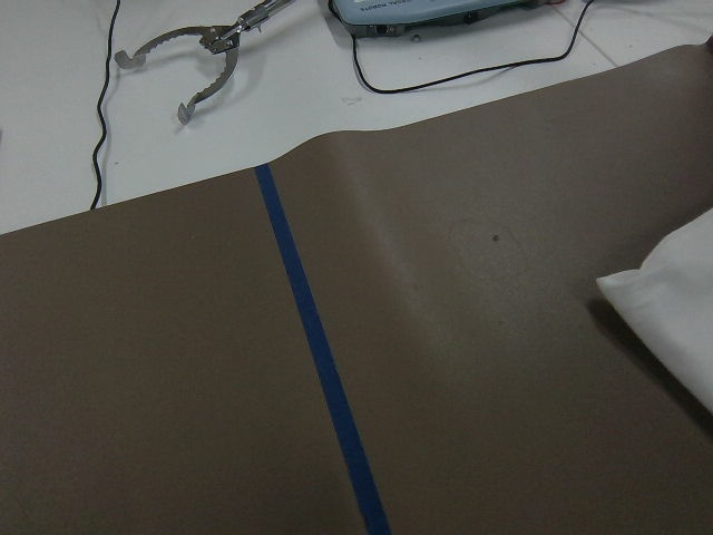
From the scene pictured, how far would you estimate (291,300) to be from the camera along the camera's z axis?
29.9cm

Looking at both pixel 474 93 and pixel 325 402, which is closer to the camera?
pixel 325 402

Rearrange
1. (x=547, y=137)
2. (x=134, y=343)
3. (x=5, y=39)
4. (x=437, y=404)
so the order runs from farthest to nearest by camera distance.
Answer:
1. (x=5, y=39)
2. (x=547, y=137)
3. (x=134, y=343)
4. (x=437, y=404)

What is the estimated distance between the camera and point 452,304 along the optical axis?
0.956 feet

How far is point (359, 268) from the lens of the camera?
30.9cm

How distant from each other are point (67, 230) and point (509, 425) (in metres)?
0.30

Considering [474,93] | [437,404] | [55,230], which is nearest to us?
[437,404]

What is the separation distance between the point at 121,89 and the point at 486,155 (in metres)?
0.45

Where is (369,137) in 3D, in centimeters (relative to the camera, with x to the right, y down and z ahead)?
(0.9, -9.5, 36.9)

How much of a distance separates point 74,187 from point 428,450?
0.44 metres

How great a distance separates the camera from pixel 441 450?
0.809ft

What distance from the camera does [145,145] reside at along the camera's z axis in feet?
1.77

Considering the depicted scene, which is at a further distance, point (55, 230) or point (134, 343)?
point (55, 230)

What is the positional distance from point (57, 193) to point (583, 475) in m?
0.51

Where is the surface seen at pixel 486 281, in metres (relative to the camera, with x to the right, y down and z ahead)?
(0.074, 0.006, 0.299)

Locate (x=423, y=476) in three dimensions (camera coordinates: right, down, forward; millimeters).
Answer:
(31, 96, 241)

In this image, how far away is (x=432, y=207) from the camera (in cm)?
33.3

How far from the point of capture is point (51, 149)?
544 millimetres

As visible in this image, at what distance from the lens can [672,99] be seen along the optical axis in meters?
0.38

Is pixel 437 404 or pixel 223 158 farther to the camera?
pixel 223 158

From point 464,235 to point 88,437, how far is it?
234mm

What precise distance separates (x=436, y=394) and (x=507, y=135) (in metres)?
0.20

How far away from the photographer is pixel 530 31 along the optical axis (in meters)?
0.61
